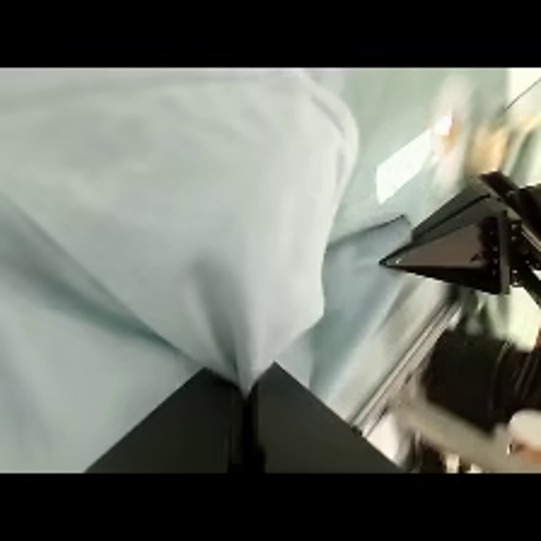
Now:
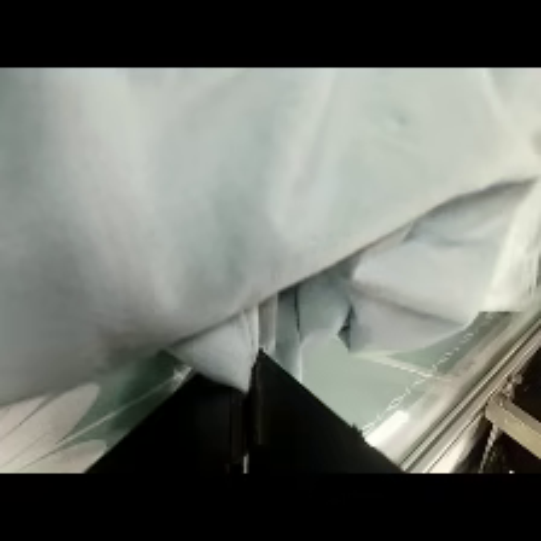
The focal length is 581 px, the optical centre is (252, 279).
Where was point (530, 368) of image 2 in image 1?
[438, 355]
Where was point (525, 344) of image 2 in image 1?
[428, 336]
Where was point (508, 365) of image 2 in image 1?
[413, 359]
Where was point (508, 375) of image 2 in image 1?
[415, 368]
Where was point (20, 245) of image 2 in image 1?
out of view
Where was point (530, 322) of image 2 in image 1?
[428, 316]
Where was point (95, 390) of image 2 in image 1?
out of view
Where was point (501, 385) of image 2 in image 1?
[410, 378]
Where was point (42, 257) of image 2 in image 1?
out of view
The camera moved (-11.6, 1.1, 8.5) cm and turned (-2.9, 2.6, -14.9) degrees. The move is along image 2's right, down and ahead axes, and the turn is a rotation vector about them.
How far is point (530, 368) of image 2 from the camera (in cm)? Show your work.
Match in image 1: (438, 355)
Lens distortion: small
With the camera's turn undone = (438, 355) rotated by (2.9, -2.6, 14.9) degrees = (387, 366)
Shift in x = 387 - 530 = -143 px
Pixels from centre = 387 - 252 = 135 px
Depth = (focal length × move right - pixels from centre × move ahead) / shift = (581 × (-11.6) - 135 × 8.5) / (-143) = (-6739.6 - 1147.5) / (-143) = -7887.1 / (-143) = 55.2 cm
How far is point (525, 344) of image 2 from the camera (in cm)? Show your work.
Match in image 1: (428, 336)
Lens distortion: small
With the camera's turn undone = (428, 336) rotated by (2.9, -2.6, 14.9) degrees = (383, 345)
Shift in x = 383 - 525 = -142 px
Pixels from centre = 383 - 252 = 131 px
Depth = (focal length × move right - pixels from centre × move ahead) / shift = (581 × (-11.6) - 131 × 8.5) / (-142) = (-6739.6 - 1113.5) / (-142) = -7853.1 / (-142) = 55.3 cm
